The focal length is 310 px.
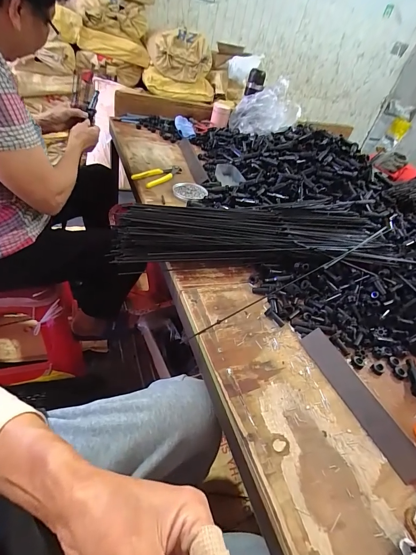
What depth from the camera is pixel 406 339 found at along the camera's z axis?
540 millimetres

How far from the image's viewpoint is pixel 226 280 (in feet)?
1.941

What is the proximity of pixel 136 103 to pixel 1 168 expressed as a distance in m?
0.655

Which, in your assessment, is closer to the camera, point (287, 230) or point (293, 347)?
point (293, 347)

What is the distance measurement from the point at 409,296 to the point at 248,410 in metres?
0.416

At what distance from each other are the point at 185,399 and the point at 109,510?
0.913 feet

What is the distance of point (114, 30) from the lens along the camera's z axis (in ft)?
6.225

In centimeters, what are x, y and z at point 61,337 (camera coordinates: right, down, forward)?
(-46.1, 18.9, 97.8)

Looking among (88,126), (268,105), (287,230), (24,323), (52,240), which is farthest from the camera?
(24,323)

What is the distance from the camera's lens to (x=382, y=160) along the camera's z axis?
1234 millimetres

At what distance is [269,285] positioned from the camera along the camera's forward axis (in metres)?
0.587

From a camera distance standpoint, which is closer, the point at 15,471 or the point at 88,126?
the point at 15,471

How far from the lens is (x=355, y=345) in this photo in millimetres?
507

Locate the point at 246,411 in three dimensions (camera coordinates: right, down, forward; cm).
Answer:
(4.9, 17.3, 40.1)

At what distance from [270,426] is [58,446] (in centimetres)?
25.8

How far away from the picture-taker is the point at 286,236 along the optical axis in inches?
24.54

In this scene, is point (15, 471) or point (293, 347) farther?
point (293, 347)

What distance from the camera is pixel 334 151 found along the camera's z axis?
0.905 m

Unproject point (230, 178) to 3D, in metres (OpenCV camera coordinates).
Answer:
(0.067, -0.289, 0.910)

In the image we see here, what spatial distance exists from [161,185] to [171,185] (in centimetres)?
3.1

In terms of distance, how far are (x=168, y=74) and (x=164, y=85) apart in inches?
4.22

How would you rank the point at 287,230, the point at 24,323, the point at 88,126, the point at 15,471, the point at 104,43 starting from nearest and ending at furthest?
the point at 15,471
the point at 287,230
the point at 88,126
the point at 24,323
the point at 104,43

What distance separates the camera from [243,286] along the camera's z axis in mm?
587
